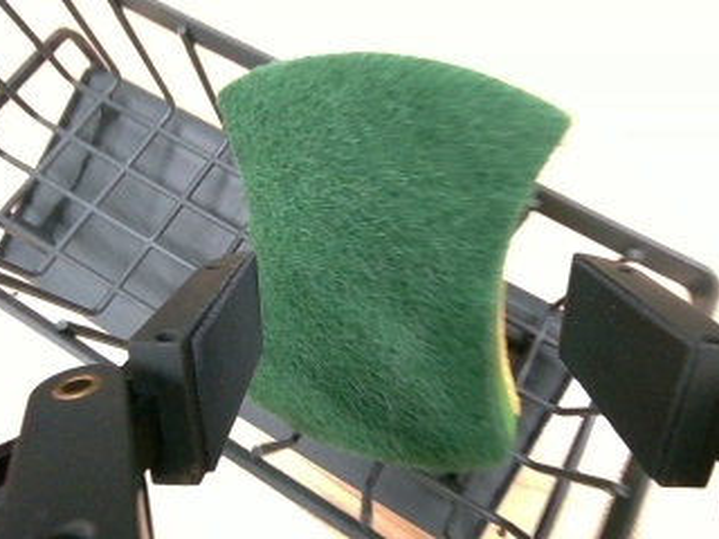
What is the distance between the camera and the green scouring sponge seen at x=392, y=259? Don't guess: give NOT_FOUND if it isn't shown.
11.1 cm

